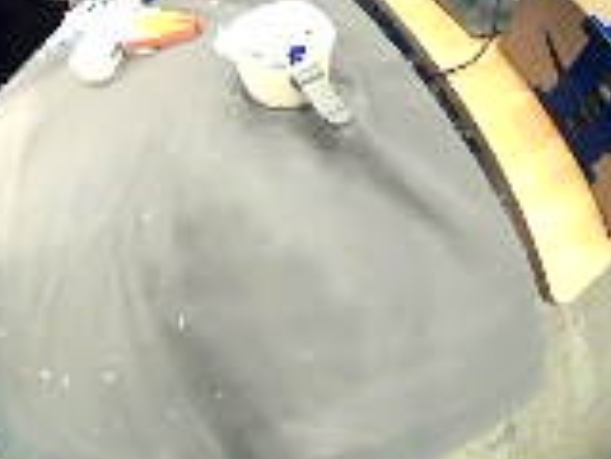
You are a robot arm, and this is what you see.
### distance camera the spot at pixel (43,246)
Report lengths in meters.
0.301

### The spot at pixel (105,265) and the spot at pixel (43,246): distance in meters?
0.113

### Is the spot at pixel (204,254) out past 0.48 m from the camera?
No.

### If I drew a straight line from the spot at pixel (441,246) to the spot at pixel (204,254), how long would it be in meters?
0.257

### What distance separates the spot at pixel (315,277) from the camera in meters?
0.312

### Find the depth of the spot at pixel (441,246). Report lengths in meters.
0.321

